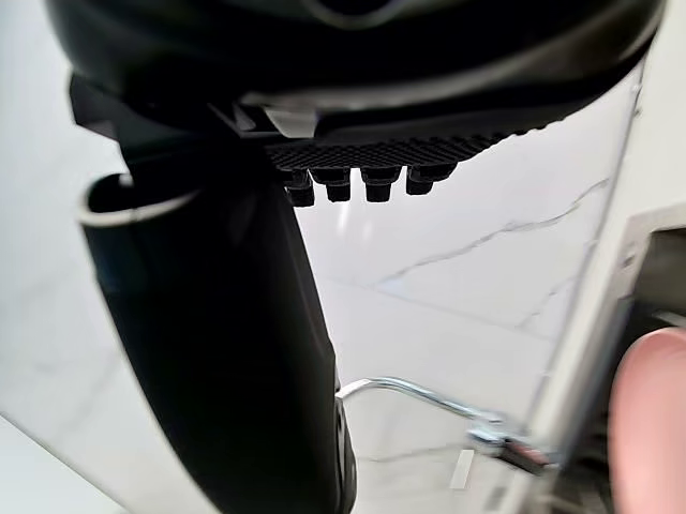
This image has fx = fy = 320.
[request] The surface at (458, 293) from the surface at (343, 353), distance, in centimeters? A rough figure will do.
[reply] The 3D distance between the surface at (458, 293) and the surface at (343, 353) comes to 22 cm.
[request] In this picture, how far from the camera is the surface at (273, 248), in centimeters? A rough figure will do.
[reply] In camera coordinates, the surface at (273, 248) has a depth of 6 cm.
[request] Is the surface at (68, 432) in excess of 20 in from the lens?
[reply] Yes
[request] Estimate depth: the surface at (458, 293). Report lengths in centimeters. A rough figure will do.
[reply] The surface at (458, 293) is at a depth of 49 cm.
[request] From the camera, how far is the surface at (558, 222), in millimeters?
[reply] The camera sees the surface at (558, 222) at a depth of 449 mm.
